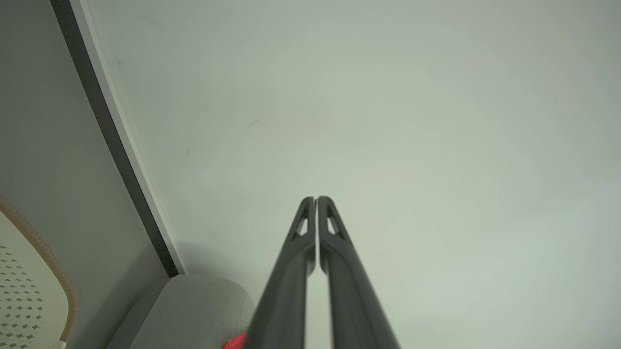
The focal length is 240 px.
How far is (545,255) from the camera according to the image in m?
0.762

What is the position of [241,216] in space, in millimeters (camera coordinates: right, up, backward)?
(-205, -95, -699)

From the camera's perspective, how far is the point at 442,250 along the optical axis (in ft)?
2.507

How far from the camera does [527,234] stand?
720 millimetres

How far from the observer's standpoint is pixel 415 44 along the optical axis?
0.476m

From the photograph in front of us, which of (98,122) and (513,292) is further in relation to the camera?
(513,292)

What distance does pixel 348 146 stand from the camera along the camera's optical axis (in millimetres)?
588

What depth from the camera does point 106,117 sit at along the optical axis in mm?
538

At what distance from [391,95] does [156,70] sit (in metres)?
0.514

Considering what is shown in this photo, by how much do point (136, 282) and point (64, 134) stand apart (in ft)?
1.464

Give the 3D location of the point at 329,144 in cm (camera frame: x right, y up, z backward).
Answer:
(4.6, 9.9, -58.6)

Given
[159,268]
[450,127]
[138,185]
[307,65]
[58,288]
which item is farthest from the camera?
[159,268]

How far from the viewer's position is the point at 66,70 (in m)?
0.463

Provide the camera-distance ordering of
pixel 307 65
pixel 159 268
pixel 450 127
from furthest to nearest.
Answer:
pixel 159 268, pixel 450 127, pixel 307 65

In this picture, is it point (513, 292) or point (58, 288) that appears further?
point (513, 292)

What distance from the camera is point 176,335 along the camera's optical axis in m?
0.529

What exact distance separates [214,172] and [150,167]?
168 millimetres

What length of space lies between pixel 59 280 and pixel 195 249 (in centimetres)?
44.7

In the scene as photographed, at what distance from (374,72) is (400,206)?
0.373m

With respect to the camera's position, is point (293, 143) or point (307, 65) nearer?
point (307, 65)

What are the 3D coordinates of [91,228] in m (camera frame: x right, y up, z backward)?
(-0.514, -0.104, -0.535)

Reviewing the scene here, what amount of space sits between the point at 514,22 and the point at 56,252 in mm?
1026

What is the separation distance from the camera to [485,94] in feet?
1.708
